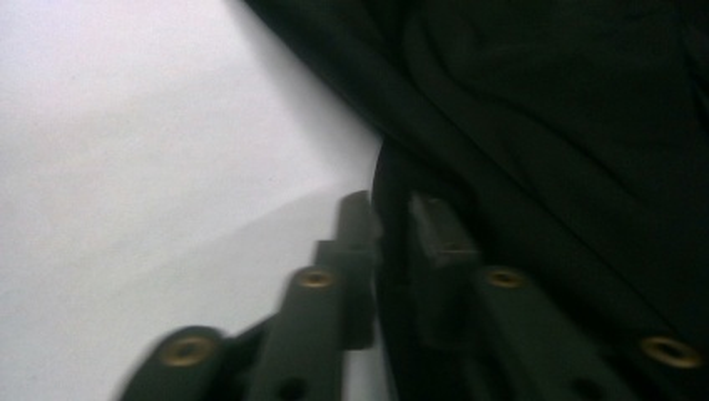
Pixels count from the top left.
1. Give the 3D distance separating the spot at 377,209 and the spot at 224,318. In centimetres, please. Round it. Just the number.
5
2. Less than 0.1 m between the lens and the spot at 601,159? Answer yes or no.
No.
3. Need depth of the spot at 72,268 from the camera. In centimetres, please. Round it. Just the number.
10
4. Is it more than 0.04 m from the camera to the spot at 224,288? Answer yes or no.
Yes.
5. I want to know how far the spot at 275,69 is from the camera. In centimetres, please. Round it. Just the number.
14
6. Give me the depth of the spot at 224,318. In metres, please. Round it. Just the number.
0.10
